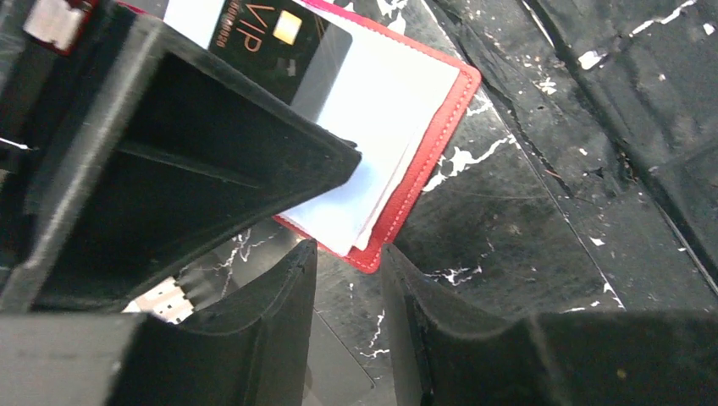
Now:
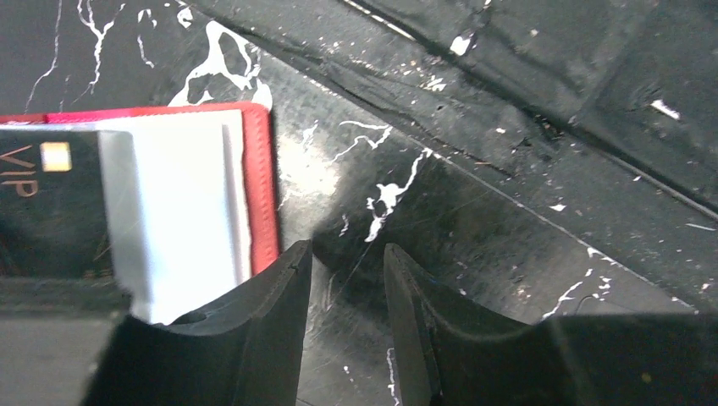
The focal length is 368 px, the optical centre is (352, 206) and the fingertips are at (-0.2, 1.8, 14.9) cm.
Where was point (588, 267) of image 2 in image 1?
[597, 299]
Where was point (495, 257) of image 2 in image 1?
[522, 253]
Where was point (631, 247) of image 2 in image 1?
[642, 304]
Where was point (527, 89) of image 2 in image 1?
[628, 125]
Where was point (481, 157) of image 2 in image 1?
[553, 166]
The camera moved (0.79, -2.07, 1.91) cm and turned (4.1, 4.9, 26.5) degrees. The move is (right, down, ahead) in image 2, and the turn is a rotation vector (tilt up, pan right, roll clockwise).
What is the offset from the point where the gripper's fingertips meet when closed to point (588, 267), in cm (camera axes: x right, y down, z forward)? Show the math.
Match in image 1: (597, 299)
Lens distortion: small
Corrected for the turn = (597, 299) rotated by (-4.1, -4.9, -26.5) degrees = (577, 213)
Disparity in y = 213 − 267 = -54 px
Pixels from centre = 213 − 206 = 7 px
Depth = (focal length × move down − pixels from centre × move ahead) / disparity = (368 × (-2.07) − 7 × 1.91) / (-54) = (-761.76 − 13.37) / (-54) = -775.13 / (-54) = 14.4 cm
Right of the camera ≈ 9.4 cm
Down from the camera ≈ 2.4 cm
From the fingertips = (right, down, depth) − fingertips = (9.4, 2.4, 14.4) − (-0.2, 1.8, 14.9) = (9.6, 0.6, -0.5) cm
Between the fingers? no
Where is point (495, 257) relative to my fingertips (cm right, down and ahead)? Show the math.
Match in image 1: (522, 253)
Lens distortion: small
Corrected for the turn = (522, 253) rotated by (-4.1, -4.9, -26.5) degrees = (496, 205)
Disparity in y = 205 − 257 = -52 px
Pixels from centre = 205 − 206 = -1 px
Depth = (focal length × move down − pixels from centre × move ahead) / disparity = (368 × (-2.07) − (-1) × 1.91) / (-52) = (-761.76 − (-1.91)) / (-52) = -759.85 / (-52) = 14.6 cm
Right of the camera = (x − centre x) × depth / focal length = (495 − 352) × 14.6 / 368 = 5.7 cm
Down from the camera = (y − centre y) × depth / focal length = (257 − 206) × 14.6 / 368 = 2.0 cm
From the fingertips = (right, down, depth) − fingertips = (5.7, 2.0, 14.6) − (-0.2, 1.8, 14.9) = (5.9, 0.2, -0.3) cm
Between the fingers? no
